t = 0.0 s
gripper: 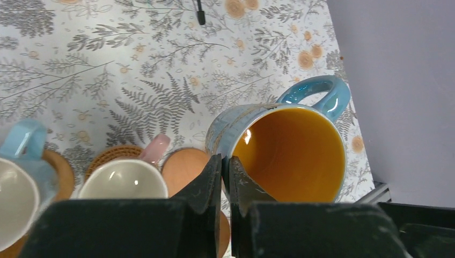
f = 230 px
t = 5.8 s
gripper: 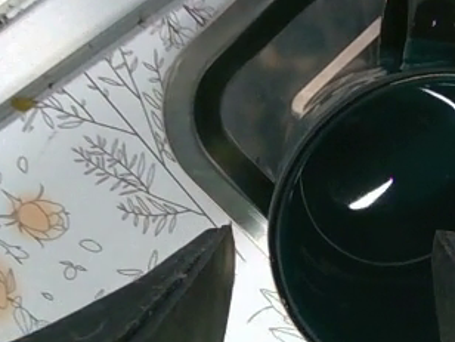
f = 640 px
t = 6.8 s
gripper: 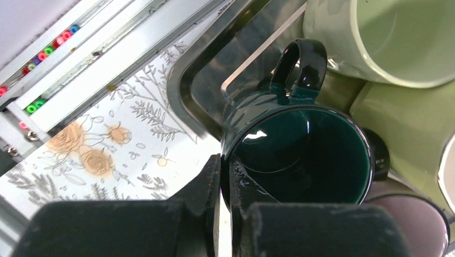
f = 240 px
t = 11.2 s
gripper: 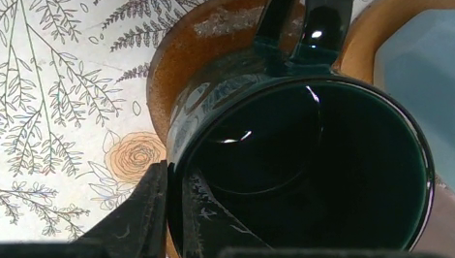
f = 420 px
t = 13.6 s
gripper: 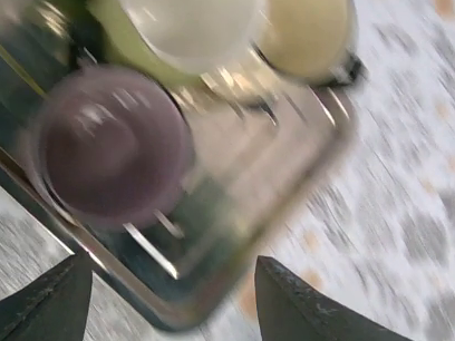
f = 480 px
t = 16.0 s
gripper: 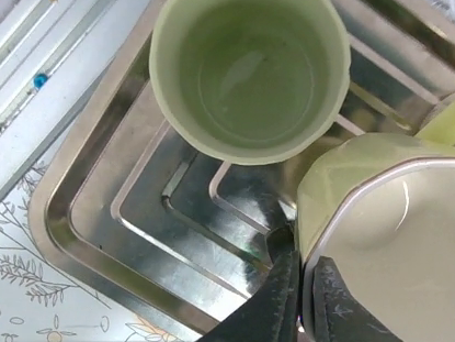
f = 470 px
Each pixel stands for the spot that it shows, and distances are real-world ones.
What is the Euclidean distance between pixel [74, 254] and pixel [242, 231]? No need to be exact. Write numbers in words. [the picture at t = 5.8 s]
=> seven centimetres
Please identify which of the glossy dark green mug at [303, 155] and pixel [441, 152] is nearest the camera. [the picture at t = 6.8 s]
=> pixel [441, 152]
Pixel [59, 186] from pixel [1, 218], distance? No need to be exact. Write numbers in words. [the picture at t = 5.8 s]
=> three centimetres
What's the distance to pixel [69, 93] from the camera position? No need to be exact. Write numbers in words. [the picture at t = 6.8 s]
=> twenty-two centimetres
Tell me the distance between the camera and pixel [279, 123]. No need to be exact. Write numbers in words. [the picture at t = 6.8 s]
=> eighteen centimetres
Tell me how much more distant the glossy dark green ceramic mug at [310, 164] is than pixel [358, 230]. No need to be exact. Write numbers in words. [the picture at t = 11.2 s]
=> three centimetres
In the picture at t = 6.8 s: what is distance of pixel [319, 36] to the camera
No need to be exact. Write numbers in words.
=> seventeen centimetres
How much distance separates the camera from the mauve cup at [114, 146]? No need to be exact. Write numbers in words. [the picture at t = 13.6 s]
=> twenty-seven centimetres
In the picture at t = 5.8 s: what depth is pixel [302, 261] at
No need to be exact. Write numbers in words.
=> eighteen centimetres
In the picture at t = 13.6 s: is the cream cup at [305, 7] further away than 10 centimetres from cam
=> yes
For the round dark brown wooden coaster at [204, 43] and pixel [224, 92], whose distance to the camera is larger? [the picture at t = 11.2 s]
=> the round dark brown wooden coaster at [204, 43]
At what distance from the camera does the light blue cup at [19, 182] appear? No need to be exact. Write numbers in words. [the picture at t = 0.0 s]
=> twenty centimetres
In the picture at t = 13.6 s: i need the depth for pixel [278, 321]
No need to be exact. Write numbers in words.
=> eleven centimetres
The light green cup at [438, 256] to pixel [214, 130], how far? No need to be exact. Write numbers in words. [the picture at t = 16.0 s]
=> fifteen centimetres
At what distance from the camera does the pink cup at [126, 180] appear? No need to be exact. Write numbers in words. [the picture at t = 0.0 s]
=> twenty-four centimetres
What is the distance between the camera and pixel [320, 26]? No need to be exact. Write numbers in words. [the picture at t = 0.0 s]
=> fifty-one centimetres
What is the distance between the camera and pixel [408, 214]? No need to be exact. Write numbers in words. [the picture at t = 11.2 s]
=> fifteen centimetres
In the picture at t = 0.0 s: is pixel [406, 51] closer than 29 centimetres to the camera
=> no
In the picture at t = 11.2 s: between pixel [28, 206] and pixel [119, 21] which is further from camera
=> pixel [28, 206]
